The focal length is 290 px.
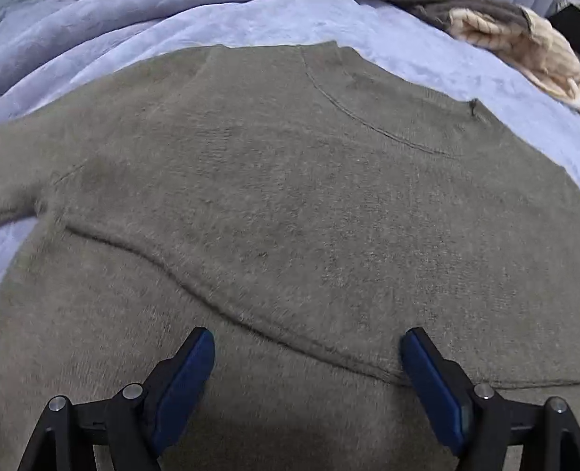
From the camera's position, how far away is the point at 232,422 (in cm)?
8.5

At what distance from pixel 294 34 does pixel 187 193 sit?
0.700 feet

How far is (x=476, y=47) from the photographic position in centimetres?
31.2

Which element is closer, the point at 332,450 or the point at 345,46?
the point at 332,450

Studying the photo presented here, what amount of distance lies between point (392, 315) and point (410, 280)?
0.019m

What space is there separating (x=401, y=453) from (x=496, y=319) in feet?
0.254

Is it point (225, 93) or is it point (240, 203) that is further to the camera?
point (225, 93)

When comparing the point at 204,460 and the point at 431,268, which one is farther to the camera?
the point at 431,268

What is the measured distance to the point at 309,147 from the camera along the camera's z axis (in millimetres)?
152

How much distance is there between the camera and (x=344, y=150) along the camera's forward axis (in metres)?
0.154

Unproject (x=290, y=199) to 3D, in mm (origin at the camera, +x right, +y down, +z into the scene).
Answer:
(0, -17, 133)

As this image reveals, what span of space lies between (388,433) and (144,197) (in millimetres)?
148

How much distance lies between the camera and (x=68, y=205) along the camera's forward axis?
12.5 centimetres

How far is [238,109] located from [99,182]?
3.62 inches

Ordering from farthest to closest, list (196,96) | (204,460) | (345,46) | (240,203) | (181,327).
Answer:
(345,46), (196,96), (240,203), (181,327), (204,460)

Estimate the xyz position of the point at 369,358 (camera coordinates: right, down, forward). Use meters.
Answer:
(0.030, 0.046, 0.100)

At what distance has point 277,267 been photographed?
116 millimetres

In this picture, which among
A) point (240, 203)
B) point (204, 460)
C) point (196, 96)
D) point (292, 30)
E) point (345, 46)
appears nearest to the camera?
point (204, 460)

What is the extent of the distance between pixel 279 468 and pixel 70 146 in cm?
21.9

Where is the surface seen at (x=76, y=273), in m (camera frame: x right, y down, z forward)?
(-0.100, 0.016, 0.108)

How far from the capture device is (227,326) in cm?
10.4

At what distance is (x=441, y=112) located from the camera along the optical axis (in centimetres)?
19.3

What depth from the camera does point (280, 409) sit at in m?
0.089
